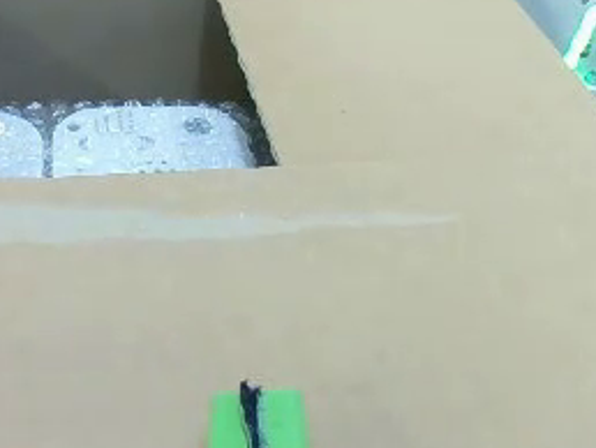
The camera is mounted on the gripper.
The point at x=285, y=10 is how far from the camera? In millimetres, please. 301 millimetres
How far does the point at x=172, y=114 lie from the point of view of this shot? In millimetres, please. 293 millimetres
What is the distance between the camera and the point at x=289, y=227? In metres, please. 0.197 metres
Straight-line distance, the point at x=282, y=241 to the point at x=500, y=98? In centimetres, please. 12.1 centimetres
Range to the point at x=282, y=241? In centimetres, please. 19.4 centimetres
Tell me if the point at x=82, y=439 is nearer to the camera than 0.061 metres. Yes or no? no
